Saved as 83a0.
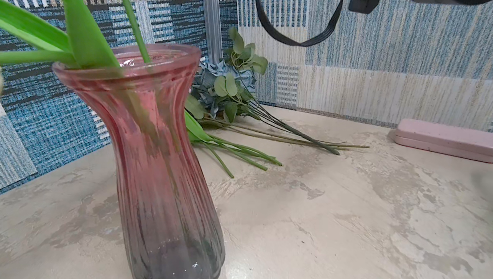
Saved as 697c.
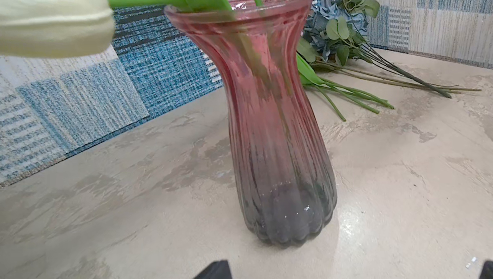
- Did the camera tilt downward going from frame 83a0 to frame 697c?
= yes
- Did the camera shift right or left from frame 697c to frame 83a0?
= right
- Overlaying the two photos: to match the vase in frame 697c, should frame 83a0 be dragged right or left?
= right
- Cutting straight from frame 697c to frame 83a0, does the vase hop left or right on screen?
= left
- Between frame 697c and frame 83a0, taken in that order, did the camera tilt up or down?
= up
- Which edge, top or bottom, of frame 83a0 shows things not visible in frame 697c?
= top
